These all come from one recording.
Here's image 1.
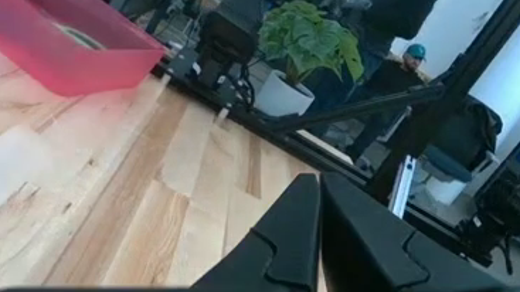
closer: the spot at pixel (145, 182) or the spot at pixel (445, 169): The spot at pixel (145, 182)
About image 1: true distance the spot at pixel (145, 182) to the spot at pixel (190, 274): 11.9 cm
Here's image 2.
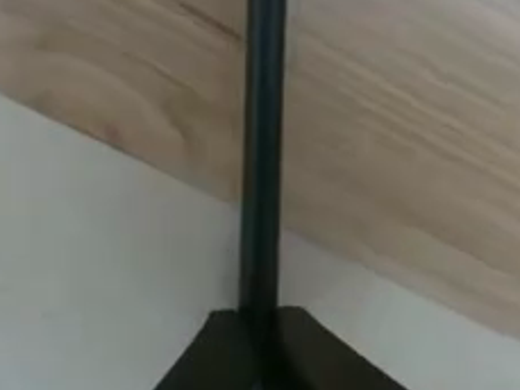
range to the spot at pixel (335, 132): 10.8 cm
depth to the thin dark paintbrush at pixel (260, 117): 10.4 cm
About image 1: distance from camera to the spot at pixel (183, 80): 73.3 cm
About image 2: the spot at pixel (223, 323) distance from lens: 9.9 cm
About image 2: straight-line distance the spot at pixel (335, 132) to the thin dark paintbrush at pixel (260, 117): 1.2 cm
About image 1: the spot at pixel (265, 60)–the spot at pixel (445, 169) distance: 253.2 cm
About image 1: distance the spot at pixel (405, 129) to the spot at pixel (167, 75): 41.6 cm
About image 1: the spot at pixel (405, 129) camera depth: 79.4 cm
